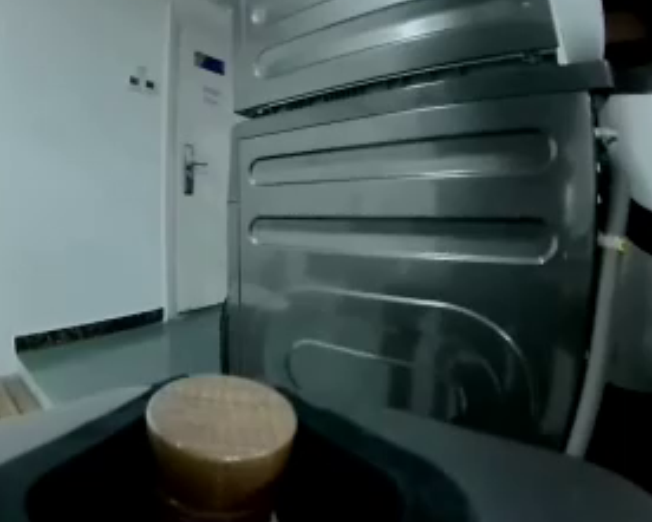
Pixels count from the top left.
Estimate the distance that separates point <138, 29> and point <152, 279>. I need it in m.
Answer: Straight line: 1.567m.
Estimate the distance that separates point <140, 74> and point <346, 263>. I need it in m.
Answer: Straight line: 1.981m.
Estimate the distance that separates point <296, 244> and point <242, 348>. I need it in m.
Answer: Straight line: 0.215m.
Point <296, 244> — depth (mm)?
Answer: About 521mm from the camera.
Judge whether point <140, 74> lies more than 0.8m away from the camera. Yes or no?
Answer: yes
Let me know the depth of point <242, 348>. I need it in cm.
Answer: 59.9cm from the camera.
